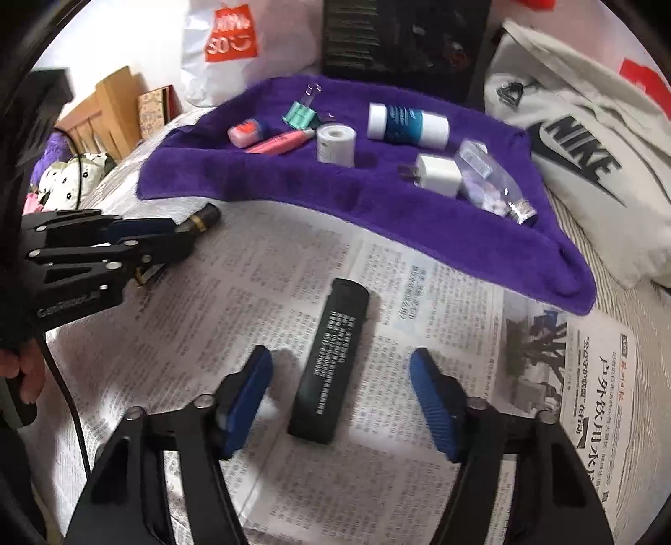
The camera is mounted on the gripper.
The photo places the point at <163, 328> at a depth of 4.9 in.
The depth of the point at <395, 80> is 10.2 in.
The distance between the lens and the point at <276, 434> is 4.0 in.
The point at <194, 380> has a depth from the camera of 4.4 in.
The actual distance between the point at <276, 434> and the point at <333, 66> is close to 16.2 in.
